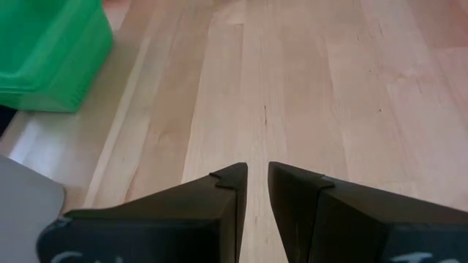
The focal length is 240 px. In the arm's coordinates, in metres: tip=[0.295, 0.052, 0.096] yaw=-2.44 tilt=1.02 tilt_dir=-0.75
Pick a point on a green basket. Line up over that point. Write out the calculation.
Green basket: pixel (54, 51)
Going straight down, the gripper lands at: (273, 232)
Offset right in the picture ≈ -0.206 m
Offset up in the picture ≈ 0.167 m
Picture right, in the arm's axes = (cos(yaw), sin(yaw)) = (cos(-2.44), sin(-2.44)) = (-0.764, -0.645)
Picture up, in the arm's axes = (-sin(yaw), cos(yaw)) = (0.645, -0.764)
Move = offset right · picture right + offset up · picture up = -0.206 · (-0.764, -0.645) + 0.167 · (0.645, -0.764) = (0.265, 0.005) m
Target = tip + move = (0.295, 0.052) + (0.265, 0.005) = (0.560, 0.057) m
Distance to move = √(0.265² + 0.005²) = 0.265 m
Lined up already (within 0.02 m)? 0.265 ≥ 0.02, so no
